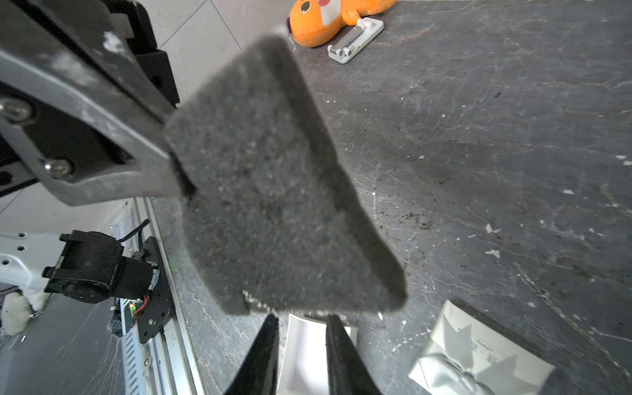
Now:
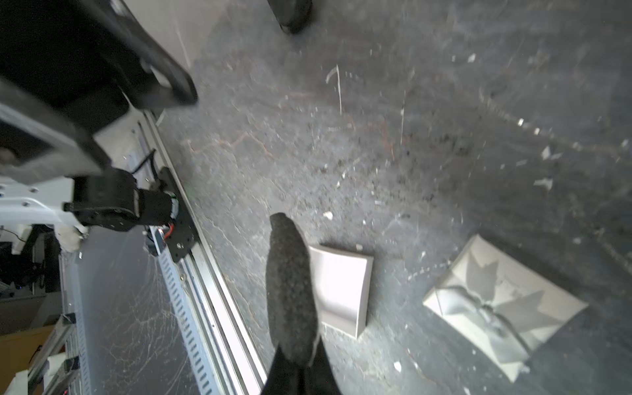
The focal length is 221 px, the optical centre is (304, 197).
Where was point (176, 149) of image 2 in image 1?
[167, 221]
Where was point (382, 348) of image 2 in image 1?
out of view
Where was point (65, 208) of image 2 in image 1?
[45, 274]
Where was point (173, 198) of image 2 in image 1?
[154, 269]
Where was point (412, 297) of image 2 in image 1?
[399, 372]
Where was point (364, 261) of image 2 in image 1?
[349, 331]
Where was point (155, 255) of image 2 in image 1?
[119, 335]
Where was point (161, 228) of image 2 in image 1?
[134, 302]
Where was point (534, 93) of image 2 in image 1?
[470, 183]
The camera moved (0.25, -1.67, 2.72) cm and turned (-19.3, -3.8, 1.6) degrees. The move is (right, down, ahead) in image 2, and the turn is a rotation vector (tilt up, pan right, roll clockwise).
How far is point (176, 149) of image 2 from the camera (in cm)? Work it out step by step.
Match in image 1: (167, 221)
Lens distortion: small
With the camera's turn undone = (167, 221) rotated by (19.3, 3.8, -1.6) degrees = (184, 150)
Disparity in x = 184 - 176 = 8 px, too small to triangulate
Estimated depth: about 48.7 cm
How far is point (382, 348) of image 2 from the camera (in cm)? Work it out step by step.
Match in image 1: out of view, so can't triangulate
Estimated depth: about 23.0 cm
